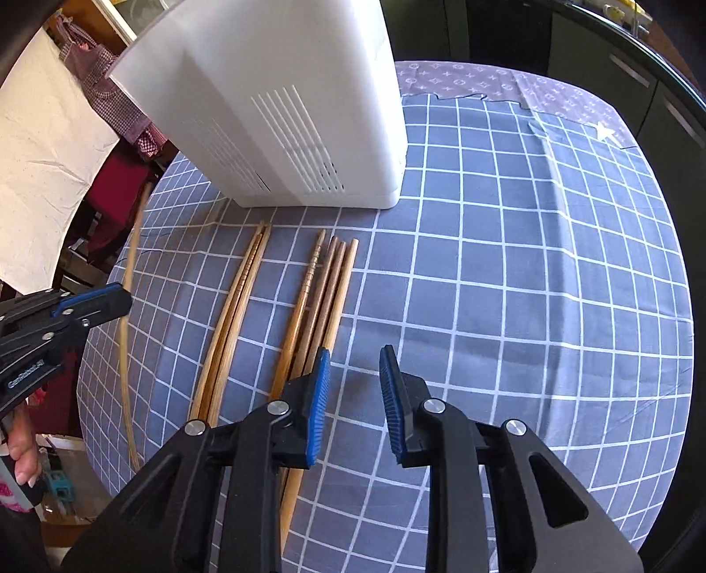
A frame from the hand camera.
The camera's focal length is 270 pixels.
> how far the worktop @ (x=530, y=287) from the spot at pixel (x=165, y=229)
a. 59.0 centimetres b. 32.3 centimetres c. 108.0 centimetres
b.
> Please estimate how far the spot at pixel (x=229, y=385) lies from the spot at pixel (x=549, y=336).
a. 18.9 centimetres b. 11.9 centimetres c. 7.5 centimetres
a.
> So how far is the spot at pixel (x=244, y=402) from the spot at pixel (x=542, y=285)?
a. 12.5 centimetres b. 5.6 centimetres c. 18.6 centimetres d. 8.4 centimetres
c.
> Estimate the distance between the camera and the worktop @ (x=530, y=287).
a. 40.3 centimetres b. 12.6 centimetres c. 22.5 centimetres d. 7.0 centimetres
b.
